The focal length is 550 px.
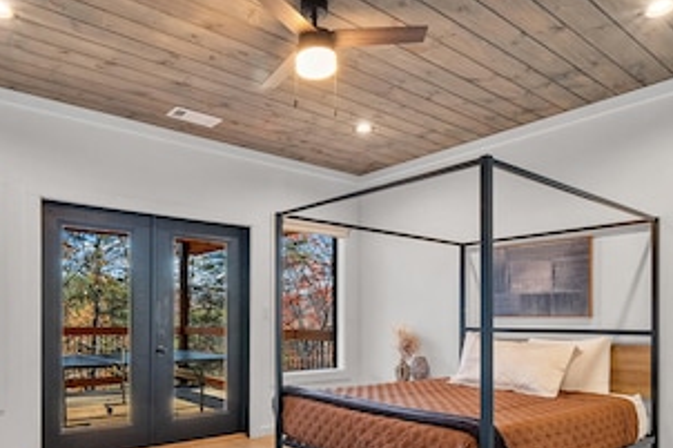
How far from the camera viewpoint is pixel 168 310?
14.3 feet

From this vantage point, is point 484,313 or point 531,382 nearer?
point 484,313

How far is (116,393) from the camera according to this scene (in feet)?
13.2

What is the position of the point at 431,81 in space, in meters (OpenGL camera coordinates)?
(0.56, 0.84, -3.63)

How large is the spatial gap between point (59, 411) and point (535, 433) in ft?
10.6

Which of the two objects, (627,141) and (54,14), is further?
(627,141)

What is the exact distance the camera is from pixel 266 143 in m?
4.86

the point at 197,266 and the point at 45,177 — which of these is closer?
the point at 45,177

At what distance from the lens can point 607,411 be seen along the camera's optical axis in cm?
300

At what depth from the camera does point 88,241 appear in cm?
406

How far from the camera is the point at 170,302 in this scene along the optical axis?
4.37 metres

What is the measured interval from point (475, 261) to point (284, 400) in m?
2.22

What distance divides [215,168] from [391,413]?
113 inches

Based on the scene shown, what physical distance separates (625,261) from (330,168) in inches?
111

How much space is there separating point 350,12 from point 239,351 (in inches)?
117

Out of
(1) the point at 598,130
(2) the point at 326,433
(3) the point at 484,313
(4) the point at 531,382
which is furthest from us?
(1) the point at 598,130

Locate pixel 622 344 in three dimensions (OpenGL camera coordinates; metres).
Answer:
(1.90, -0.84, -3.73)

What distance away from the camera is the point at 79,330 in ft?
12.8

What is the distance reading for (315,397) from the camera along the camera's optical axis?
3.06 metres

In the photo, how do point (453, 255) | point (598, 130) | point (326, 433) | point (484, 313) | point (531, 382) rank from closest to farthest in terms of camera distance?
point (484, 313), point (326, 433), point (531, 382), point (598, 130), point (453, 255)

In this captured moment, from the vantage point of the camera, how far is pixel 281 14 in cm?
245

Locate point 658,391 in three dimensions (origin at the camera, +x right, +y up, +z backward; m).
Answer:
(2.03, -1.09, -3.52)

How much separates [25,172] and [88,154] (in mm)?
463
